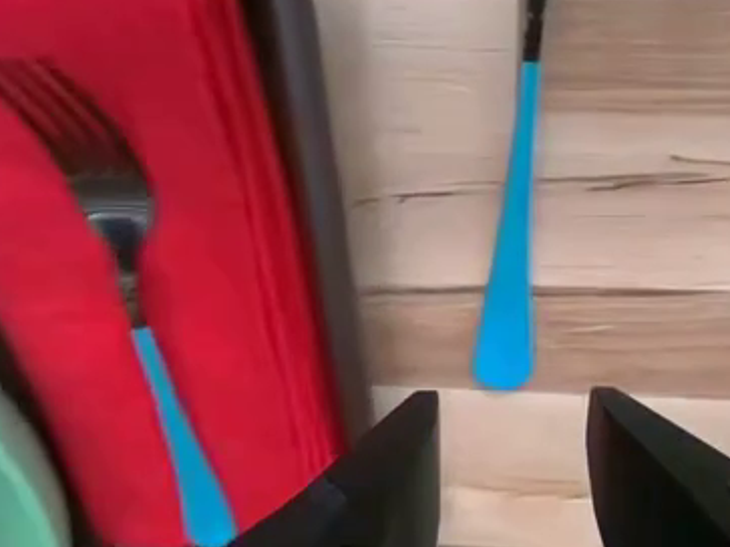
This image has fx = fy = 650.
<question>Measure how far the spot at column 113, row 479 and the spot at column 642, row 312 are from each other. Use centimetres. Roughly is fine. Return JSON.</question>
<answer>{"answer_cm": 21}</answer>
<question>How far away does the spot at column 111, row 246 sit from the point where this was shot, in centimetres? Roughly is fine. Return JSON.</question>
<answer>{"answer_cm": 22}</answer>
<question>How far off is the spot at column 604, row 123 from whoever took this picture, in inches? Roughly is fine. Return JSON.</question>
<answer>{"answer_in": 7}</answer>
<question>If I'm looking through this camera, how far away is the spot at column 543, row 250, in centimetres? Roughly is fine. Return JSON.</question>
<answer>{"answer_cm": 20}</answer>
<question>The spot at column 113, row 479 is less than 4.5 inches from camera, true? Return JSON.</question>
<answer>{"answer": false}</answer>
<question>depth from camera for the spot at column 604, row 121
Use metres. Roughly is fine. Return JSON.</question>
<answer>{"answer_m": 0.18}</answer>
